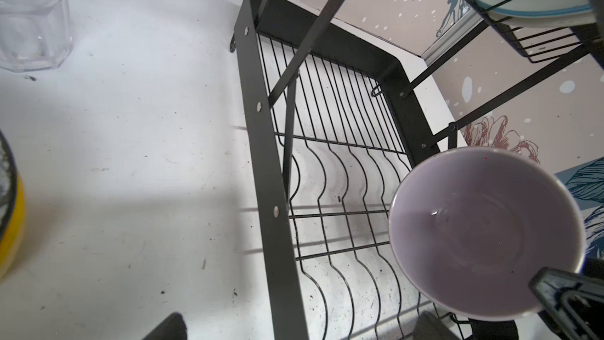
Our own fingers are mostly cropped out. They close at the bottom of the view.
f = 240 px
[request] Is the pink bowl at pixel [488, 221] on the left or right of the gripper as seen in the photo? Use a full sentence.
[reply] To line up with the pink bowl at pixel [488, 221], the gripper must shift right.
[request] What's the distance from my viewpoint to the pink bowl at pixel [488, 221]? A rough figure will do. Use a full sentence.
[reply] From the viewpoint of this photo, the pink bowl at pixel [488, 221] is 20 cm away.
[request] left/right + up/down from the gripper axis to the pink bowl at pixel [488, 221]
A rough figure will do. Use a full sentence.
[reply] Move the gripper 16 cm to the right and 3 cm down.
